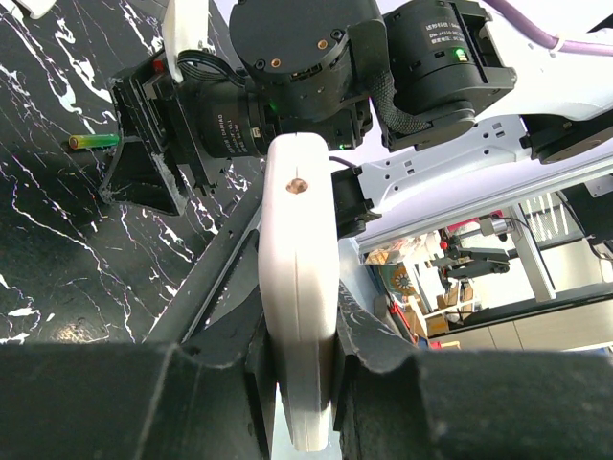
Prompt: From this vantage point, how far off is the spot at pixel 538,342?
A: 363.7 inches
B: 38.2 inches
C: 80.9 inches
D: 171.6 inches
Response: D

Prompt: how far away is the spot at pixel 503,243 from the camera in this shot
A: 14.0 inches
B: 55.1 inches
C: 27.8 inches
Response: B

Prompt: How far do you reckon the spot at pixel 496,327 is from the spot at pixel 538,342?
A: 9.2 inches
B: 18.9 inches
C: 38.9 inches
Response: B

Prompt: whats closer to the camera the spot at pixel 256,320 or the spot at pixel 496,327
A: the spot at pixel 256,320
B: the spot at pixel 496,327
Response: A

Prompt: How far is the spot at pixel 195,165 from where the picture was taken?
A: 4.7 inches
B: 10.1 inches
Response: B

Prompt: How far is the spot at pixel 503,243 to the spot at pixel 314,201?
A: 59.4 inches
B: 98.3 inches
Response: A

